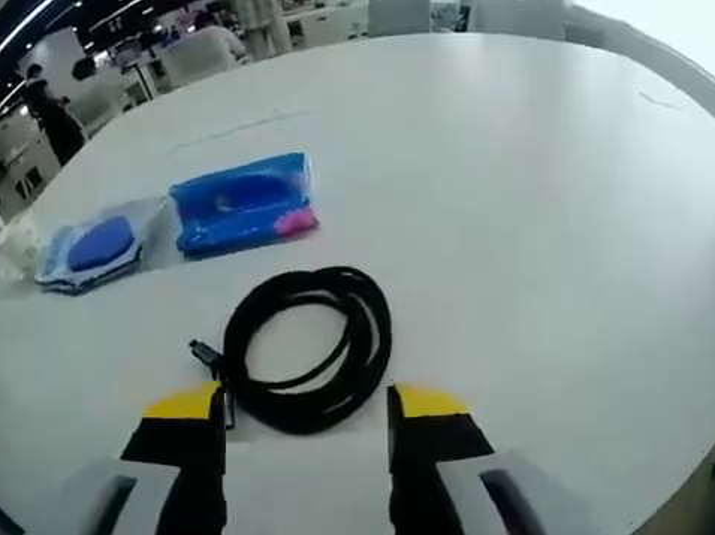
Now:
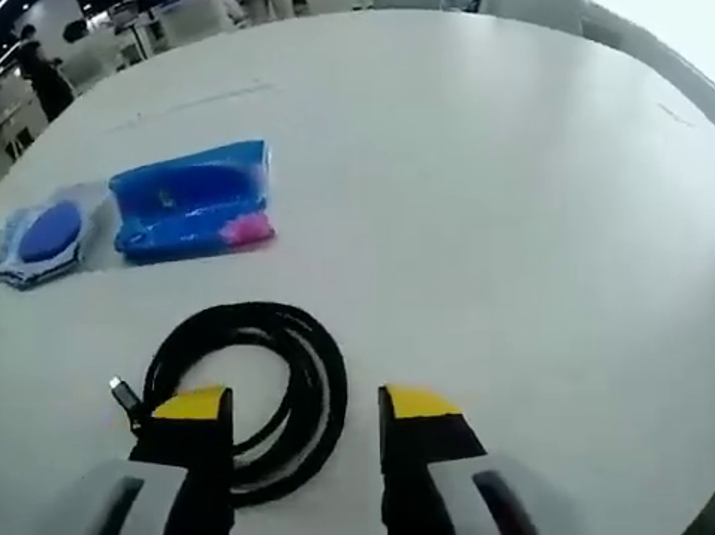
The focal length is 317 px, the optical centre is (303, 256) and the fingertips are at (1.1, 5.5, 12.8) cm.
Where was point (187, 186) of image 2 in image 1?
[240, 191]
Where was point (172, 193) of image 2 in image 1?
[228, 198]
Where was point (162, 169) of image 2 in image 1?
[219, 178]
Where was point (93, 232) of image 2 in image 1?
[150, 237]
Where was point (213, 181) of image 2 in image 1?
[262, 187]
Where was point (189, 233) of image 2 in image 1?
[244, 229]
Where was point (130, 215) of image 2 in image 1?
[189, 219]
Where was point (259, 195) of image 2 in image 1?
[303, 195]
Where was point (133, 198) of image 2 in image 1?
[193, 203]
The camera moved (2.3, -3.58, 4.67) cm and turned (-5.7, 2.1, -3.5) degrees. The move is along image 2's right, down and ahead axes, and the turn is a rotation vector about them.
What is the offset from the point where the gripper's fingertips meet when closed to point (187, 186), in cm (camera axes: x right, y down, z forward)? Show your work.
Match in image 1: (240, 191)
Lens distortion: too large to triangulate
Depth ~ 21.4 cm
Right of the camera ~ -8.3 cm
Down from the camera ~ -5.1 cm
Offset = (right, down, depth) - fingertips = (-8.3, -5.1, 21.4) - (1.1, 5.5, 12.8) = (-9.4, -10.6, 8.6) cm
Would closing now pinch that exact spot? no
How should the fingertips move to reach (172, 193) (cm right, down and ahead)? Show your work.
Match in image 1: (228, 198)
Lens distortion: too large to triangulate
Depth ~ 21.6 cm
Right of the camera ~ -9.6 cm
Down from the camera ~ -4.7 cm
Offset = (right, down, depth) - fingertips = (-9.6, -4.7, 21.6) - (1.1, 5.5, 12.8) = (-10.7, -10.2, 8.8) cm
Would closing now pinch that exact spot? no
